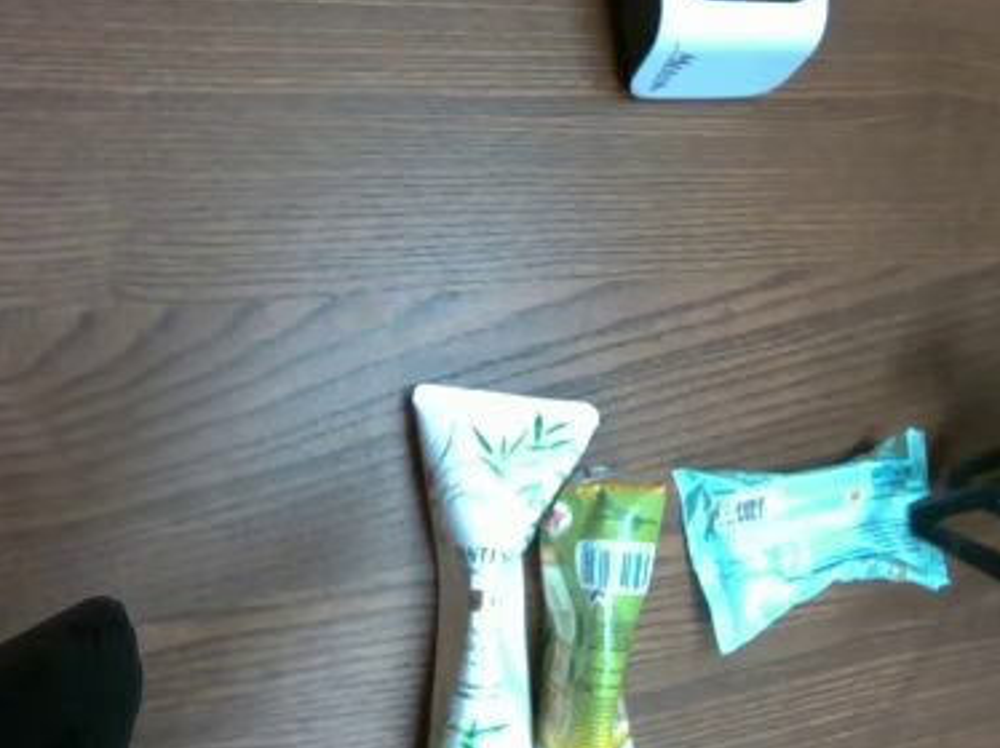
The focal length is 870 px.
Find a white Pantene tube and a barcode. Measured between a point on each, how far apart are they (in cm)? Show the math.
White Pantene tube: pixel (501, 442), depth ~ 36.5 cm
Barcode: pixel (613, 562), depth ~ 34.2 cm
Gap in the image plane ~ 6.4 cm
Depth gap = 36.5 - 34.2 = 2.3 cm
Distance = sqrt(gap in the image plane**2 + depth gap**2) = sqrt(6.4**2 + 2.3**2) = 6.8 cm
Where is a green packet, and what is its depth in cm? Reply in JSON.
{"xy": [803, 530], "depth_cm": 41.1}
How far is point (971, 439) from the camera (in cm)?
48.7
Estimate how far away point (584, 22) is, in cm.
43.4
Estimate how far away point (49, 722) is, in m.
0.080
